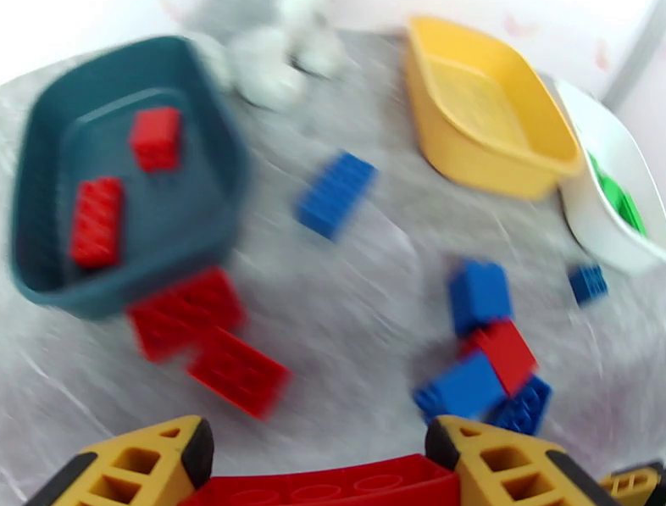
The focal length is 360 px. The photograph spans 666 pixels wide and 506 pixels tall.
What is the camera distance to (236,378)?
0.574ft

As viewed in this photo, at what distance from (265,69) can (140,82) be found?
0.129 metres

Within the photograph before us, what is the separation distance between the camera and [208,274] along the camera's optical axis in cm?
19.7

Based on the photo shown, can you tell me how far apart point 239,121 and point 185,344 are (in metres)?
0.201

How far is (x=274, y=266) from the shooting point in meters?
0.232

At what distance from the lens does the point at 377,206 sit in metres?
0.268

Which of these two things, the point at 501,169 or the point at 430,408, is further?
the point at 501,169

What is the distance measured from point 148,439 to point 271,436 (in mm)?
127

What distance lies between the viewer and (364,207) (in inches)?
10.47

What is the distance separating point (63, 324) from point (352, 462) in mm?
210

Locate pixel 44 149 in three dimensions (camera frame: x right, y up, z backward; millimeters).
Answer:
(-244, 90, -212)

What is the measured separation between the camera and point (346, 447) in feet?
0.602

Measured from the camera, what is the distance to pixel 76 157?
247mm

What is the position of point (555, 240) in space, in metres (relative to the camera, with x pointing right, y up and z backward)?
(0.210, 0.013, -0.286)

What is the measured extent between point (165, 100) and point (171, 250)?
0.701 feet

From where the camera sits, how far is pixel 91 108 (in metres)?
0.263

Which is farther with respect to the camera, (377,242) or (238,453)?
(377,242)

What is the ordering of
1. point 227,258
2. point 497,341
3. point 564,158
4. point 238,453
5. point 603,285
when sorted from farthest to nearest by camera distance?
1. point 564,158
2. point 603,285
3. point 227,258
4. point 497,341
5. point 238,453

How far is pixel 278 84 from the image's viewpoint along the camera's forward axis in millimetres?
280

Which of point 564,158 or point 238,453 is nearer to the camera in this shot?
point 238,453

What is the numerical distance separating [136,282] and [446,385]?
170mm

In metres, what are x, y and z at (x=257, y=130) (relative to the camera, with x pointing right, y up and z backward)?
(-0.065, 0.105, -0.289)

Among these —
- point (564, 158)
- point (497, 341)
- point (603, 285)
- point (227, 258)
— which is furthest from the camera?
point (564, 158)
